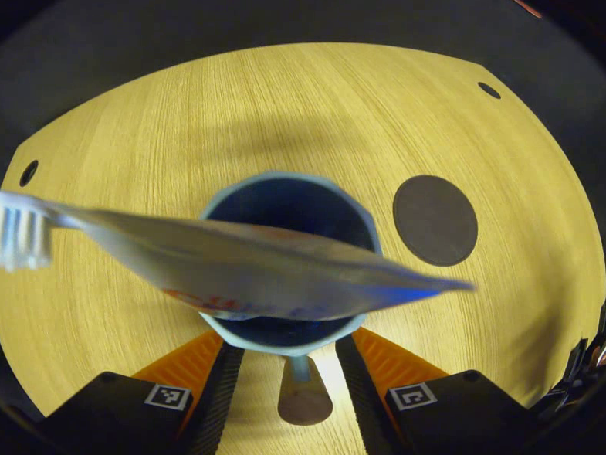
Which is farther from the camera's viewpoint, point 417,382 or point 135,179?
point 135,179

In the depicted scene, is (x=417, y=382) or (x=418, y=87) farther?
(x=418, y=87)

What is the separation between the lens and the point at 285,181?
100 millimetres

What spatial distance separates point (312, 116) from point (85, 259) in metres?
0.321

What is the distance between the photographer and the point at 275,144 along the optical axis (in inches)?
9.61

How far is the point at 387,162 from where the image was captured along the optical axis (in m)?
0.238

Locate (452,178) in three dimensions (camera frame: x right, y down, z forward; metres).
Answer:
(0.170, -0.064, 0.237)

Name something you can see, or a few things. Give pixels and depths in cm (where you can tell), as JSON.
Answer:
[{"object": "toothbrush", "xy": [11, 229]}, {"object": "coaster", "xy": [435, 220]}, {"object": "cup", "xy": [290, 214]}, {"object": "wooden desktop", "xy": [126, 141], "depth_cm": 24.7}]

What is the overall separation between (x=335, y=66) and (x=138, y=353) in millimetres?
487

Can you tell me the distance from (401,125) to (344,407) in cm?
34.5

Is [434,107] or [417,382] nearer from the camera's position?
[417,382]

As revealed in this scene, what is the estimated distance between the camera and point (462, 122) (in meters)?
0.273

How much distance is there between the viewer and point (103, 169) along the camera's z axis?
9.15 inches

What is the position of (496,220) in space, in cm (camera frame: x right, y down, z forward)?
(22.3, -1.0, 21.9)

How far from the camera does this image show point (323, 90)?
0.278 metres

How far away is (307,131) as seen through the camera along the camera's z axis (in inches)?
9.86

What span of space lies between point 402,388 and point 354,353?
0.040 meters

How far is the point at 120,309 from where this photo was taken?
0.178 metres
